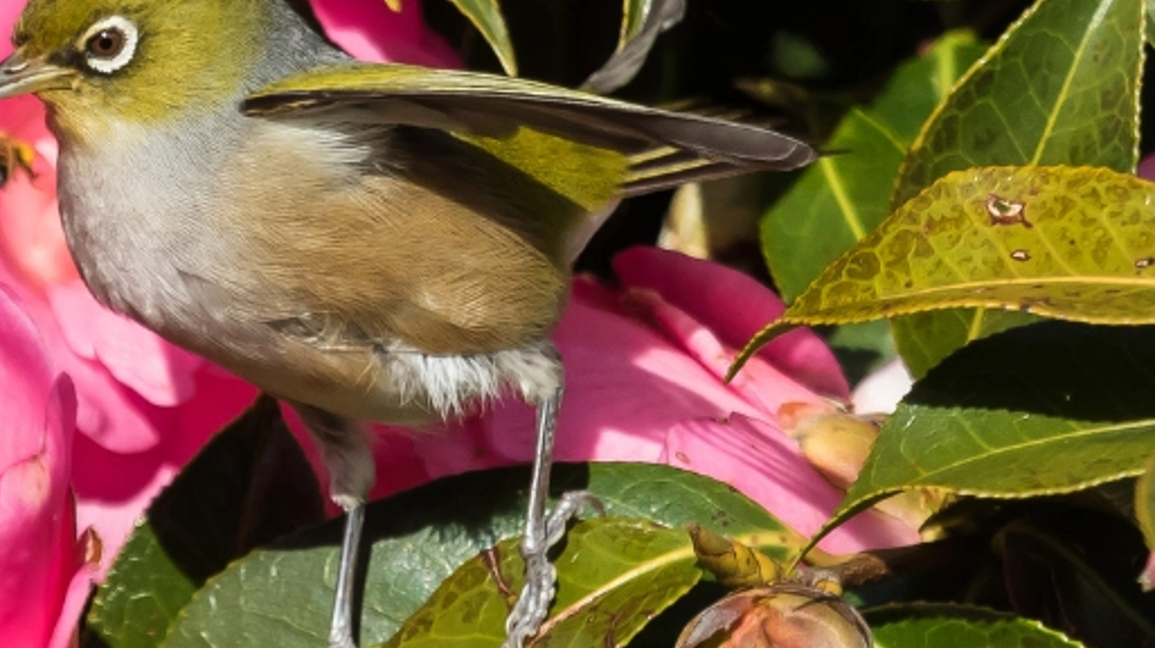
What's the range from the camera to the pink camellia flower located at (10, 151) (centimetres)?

27.4cm

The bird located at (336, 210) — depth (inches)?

10.3in

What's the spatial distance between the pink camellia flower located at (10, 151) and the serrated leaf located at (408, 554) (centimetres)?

5.8cm

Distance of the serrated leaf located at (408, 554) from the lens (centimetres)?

24.4cm

